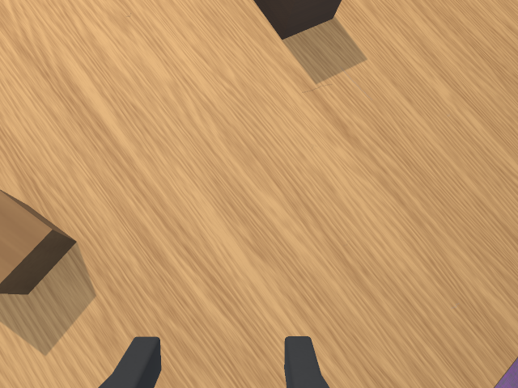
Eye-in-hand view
Which side of the fingers is the block seen at (27,246) on, and how far over?
A: 9.1 centimetres to the right
B: 9.1 centimetres to the left

B

sideways + vertical offset from gripper axis to the spot at (378,170)
A: 9.5 centimetres to the left, 4.8 centimetres down
B: 9.5 centimetres to the right, 4.8 centimetres up
C: 9.5 centimetres to the left, 4.8 centimetres up
D: 9.5 centimetres to the right, 4.8 centimetres down

B

Say whether the spot at (508,224) is less than 50 centimetres from the pincer tips.
A: No
B: Yes

B

State the distance between the gripper fingertips and the spot at (57,197).
A: 29.7 centimetres
B: 14.1 centimetres
C: 62.3 centimetres

B

The block seen at (27,246) - up or down from the tool axis in the wrist image?
A: down
B: up

B

